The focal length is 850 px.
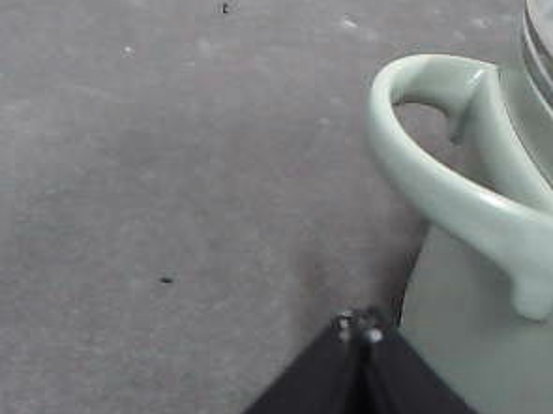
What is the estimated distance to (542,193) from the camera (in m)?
0.181

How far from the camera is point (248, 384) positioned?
284mm

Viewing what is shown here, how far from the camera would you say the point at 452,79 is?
0.722ft

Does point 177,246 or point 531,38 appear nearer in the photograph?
point 531,38

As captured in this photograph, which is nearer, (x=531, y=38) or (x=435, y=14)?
(x=531, y=38)

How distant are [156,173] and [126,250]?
0.051 meters

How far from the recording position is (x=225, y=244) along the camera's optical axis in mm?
337

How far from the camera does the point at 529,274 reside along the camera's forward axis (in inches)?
7.09

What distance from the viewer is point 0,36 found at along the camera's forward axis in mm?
435

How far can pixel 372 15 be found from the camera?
544 millimetres

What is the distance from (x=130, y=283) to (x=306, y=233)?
7.7cm

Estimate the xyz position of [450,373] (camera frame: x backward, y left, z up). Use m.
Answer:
(-0.224, -0.046, -0.044)

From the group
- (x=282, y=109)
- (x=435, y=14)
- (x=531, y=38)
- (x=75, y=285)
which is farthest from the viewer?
(x=435, y=14)

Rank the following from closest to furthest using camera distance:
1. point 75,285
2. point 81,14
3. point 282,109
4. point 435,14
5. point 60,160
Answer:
1. point 75,285
2. point 60,160
3. point 282,109
4. point 81,14
5. point 435,14

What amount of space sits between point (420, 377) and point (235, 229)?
0.243 meters

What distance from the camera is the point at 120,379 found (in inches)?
10.95

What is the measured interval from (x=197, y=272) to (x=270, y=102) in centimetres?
13.6

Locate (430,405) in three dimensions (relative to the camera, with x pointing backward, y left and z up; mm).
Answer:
(-97, -18, -23)

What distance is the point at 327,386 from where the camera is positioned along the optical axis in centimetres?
10.3

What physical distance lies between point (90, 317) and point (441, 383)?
210 millimetres

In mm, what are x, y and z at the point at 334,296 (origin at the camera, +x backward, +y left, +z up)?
(-323, -22, -34)

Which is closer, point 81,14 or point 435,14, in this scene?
point 81,14

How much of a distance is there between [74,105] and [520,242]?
0.875 ft
